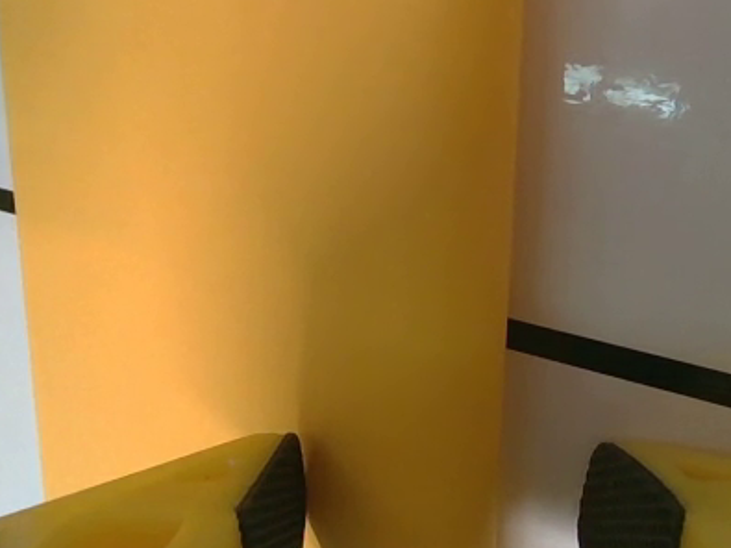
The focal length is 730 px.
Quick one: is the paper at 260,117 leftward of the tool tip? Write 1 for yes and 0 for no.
1

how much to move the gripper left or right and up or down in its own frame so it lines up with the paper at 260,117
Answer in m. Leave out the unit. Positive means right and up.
-0.024, 0.041

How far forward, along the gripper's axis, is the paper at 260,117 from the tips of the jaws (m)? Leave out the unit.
0.017

